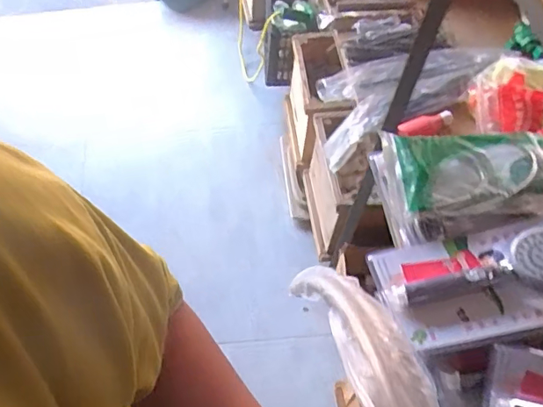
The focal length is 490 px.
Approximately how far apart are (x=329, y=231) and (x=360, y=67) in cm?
43.0

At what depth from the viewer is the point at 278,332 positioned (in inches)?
55.91

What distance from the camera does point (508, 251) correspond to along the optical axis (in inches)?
31.34

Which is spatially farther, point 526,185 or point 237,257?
point 237,257

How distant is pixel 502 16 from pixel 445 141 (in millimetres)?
780

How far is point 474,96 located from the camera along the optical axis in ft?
3.679

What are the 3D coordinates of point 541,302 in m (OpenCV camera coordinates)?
(0.374, 0.142, 0.745)

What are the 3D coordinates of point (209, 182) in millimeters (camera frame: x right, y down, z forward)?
(-260, -83, 2023)

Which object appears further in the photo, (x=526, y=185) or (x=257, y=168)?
(x=257, y=168)

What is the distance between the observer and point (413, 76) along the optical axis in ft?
2.743

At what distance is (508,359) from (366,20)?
0.880 metres

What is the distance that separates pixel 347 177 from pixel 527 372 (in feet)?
2.570

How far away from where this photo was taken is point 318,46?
1.548 metres

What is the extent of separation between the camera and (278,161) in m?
1.983

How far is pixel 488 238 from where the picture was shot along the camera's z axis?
0.814m

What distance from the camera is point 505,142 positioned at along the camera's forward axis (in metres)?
0.898

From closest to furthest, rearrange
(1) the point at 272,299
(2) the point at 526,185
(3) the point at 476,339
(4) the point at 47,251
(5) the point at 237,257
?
(4) the point at 47,251
(3) the point at 476,339
(2) the point at 526,185
(1) the point at 272,299
(5) the point at 237,257

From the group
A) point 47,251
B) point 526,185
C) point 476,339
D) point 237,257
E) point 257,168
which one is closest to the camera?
point 47,251

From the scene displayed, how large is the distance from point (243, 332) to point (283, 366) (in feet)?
0.534

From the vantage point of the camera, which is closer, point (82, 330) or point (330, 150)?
point (82, 330)

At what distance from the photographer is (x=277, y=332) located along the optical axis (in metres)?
1.423

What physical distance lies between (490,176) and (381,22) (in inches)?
22.18

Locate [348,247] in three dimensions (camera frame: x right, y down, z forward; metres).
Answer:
(0.180, 0.110, 1.227)
